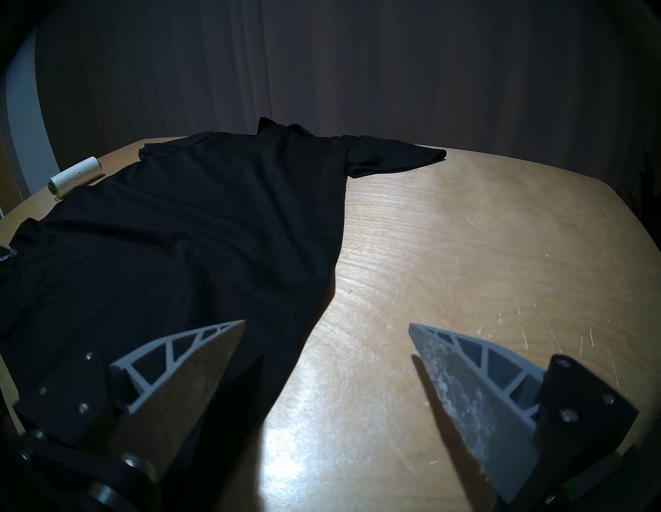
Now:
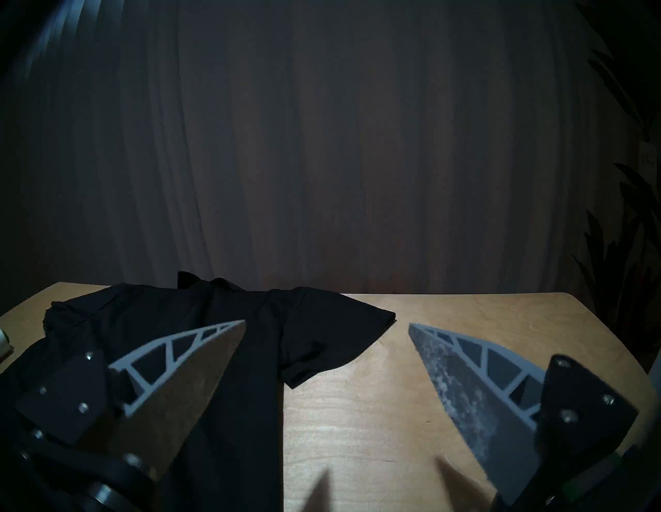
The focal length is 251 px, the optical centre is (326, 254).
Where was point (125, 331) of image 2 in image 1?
[218, 153]
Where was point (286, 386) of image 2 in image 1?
[349, 178]
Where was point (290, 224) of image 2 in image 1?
[355, 107]
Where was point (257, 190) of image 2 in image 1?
[326, 70]
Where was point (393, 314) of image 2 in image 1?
[444, 151]
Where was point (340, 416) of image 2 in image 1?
[390, 191]
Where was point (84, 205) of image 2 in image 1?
[158, 87]
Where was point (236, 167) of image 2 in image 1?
[308, 45]
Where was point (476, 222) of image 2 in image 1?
[544, 128]
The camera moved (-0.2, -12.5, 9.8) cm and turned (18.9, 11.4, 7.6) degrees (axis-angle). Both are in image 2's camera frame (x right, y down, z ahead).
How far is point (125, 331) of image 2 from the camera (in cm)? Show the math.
Same point in image 1: (218, 153)
Lens distortion: too large to triangulate
Depth ≈ 34.1 cm
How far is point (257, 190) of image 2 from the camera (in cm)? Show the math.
Same point in image 1: (326, 70)
Lens distortion: too large to triangulate
Depth ≈ 101.4 cm
